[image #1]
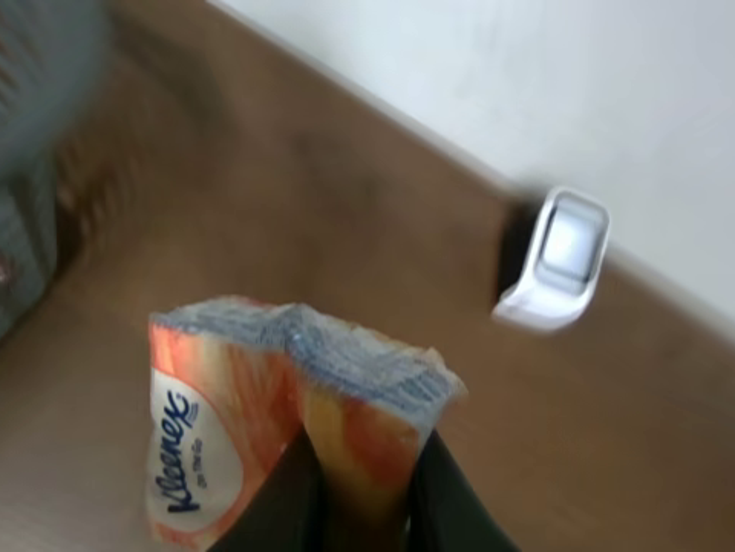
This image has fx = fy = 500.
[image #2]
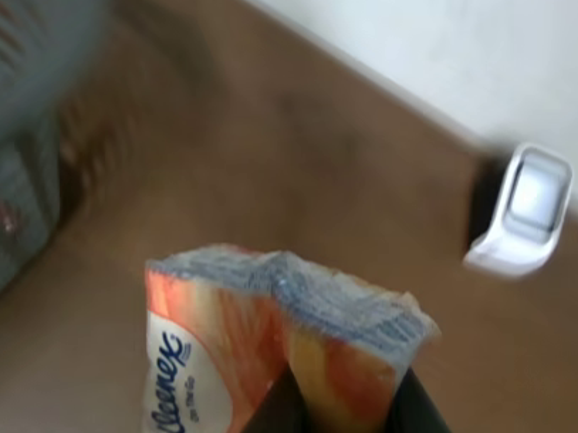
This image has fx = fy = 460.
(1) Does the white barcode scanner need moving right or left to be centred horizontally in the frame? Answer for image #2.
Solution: left
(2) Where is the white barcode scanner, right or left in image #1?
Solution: right
